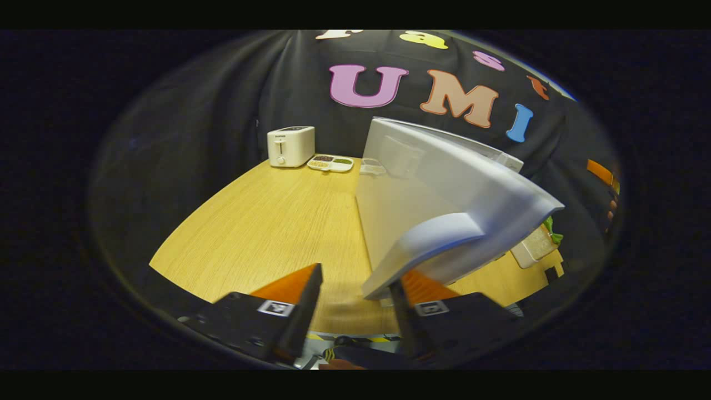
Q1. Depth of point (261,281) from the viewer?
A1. 205 mm

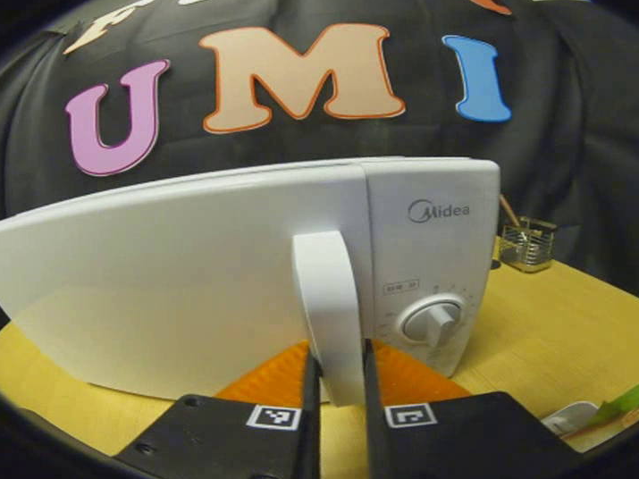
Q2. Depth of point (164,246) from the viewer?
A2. 128 mm

